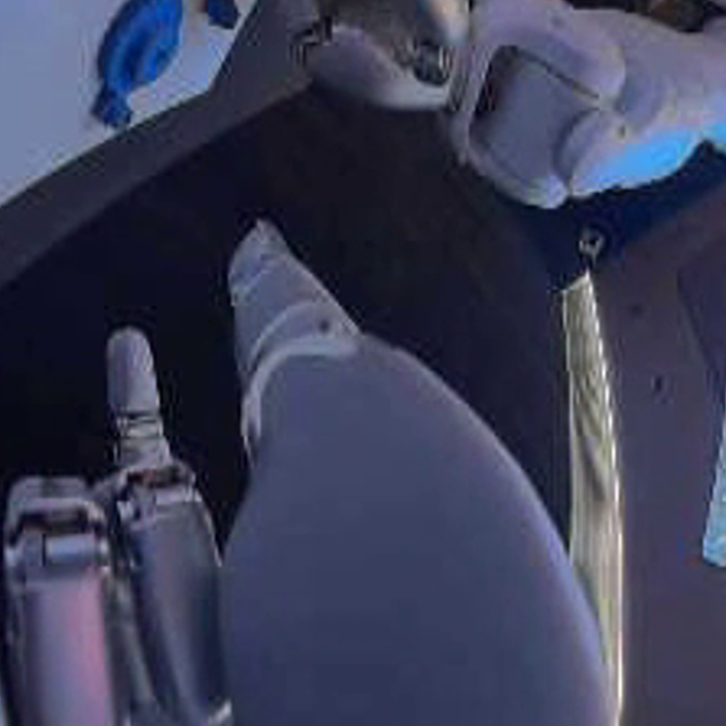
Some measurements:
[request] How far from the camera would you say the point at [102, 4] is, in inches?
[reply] 7 in from the camera.
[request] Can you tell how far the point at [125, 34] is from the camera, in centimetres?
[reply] Approximately 19 cm.
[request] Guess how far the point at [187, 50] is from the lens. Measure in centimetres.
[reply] About 29 cm from the camera.
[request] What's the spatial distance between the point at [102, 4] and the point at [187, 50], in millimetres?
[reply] It comes to 126 mm.
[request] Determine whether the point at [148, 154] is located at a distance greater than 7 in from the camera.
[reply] Yes
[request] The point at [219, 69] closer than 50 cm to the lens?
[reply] Yes
